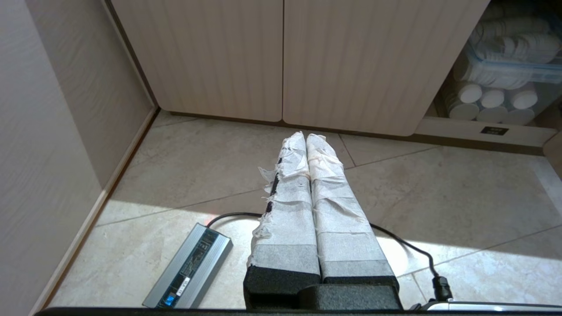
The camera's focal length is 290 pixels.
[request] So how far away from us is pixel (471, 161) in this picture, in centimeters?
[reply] 95.0
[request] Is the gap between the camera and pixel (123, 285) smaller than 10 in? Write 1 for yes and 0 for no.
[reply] 0
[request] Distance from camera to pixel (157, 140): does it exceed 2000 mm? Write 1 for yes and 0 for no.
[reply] 0
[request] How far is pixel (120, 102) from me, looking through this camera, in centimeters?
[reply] 87.8
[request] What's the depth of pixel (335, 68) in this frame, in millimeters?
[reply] 773
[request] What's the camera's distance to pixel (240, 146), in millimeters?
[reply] 994
